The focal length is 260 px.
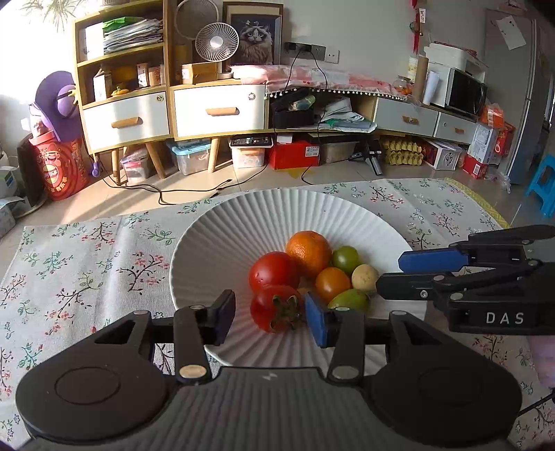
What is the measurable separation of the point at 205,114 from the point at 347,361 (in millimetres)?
1008

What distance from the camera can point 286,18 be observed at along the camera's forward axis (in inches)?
35.66

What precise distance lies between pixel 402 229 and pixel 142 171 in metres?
1.048

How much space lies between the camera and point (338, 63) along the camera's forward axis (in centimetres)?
110.6

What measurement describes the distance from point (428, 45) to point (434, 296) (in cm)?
176.3

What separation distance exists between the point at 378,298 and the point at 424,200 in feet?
0.823

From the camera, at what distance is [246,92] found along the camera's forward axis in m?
0.874

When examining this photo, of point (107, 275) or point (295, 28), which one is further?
point (295, 28)

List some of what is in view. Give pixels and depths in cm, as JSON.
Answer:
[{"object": "floral cloth", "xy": [86, 259], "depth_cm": 23.5}, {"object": "green fruit", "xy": [345, 257], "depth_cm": 21.2}, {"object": "white ribbed plate", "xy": [243, 236], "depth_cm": 24.2}, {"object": "stemmed red tomato", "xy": [276, 309], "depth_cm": 15.4}]

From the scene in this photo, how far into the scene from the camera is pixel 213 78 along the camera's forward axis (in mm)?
843

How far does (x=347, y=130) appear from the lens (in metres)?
1.026

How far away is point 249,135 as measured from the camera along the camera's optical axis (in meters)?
1.041

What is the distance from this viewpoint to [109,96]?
75.4cm

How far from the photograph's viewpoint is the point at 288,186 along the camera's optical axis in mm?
1020

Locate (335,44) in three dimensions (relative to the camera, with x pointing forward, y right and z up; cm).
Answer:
(103.0, 33.9, 100.1)

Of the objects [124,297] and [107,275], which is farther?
[107,275]

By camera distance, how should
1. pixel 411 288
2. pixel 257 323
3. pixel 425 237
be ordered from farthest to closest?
1. pixel 425 237
2. pixel 257 323
3. pixel 411 288

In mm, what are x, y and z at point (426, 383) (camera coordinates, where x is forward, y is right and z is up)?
(48, 39, -37)
